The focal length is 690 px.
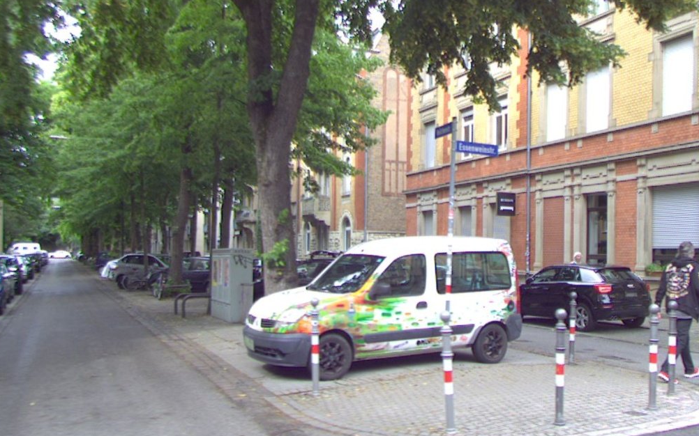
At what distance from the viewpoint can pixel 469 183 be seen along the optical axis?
27.1 metres

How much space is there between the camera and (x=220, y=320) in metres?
15.6

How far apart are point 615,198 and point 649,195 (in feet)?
3.88

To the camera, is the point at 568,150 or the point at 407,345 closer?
the point at 407,345

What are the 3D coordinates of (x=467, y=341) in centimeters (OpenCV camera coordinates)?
(163, 164, 946)

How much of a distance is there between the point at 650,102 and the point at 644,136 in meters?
0.91

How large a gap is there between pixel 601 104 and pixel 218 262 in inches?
490

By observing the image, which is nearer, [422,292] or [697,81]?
[422,292]

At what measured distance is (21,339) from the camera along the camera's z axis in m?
13.3

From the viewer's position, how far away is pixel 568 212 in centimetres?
2186

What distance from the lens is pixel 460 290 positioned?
9340mm

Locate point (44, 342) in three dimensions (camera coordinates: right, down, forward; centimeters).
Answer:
(-563, 222, 1285)

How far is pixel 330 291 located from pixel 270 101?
4.19 metres

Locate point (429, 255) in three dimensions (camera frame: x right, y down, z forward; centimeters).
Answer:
(109, 48, 931)

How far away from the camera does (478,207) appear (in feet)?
86.8

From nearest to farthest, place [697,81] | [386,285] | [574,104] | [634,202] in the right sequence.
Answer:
1. [386,285]
2. [697,81]
3. [634,202]
4. [574,104]

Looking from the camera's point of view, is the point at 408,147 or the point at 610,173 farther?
the point at 408,147

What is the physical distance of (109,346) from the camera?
11.9m

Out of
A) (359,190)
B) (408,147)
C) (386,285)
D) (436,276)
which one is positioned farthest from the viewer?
(359,190)

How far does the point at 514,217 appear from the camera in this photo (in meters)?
24.4

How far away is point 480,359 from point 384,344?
5.94ft

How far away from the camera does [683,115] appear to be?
1796 centimetres

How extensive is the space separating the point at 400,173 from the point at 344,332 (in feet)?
99.6
